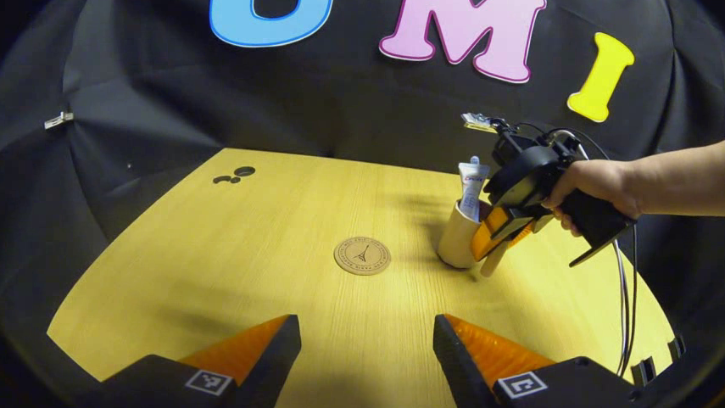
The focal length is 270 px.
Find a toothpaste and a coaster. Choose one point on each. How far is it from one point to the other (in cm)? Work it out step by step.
Toothpaste: at (471, 187), depth ≈ 37.5 cm
Coaster: at (362, 257), depth ≈ 41.5 cm
Offset across the image ≈ 20.1 cm
Depth offset = 41.5 - 37.5 = 4.0 cm
Total distance = √(offset across the image² + depth offset²) = √(20.1² + 4.0²) = 20.5 cm
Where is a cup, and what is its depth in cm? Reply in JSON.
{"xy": [457, 238], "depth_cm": 38.5}
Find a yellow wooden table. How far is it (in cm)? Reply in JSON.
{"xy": [209, 270], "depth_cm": 33.6}
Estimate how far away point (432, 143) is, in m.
0.66
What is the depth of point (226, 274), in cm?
33.7
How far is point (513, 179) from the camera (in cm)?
24.7
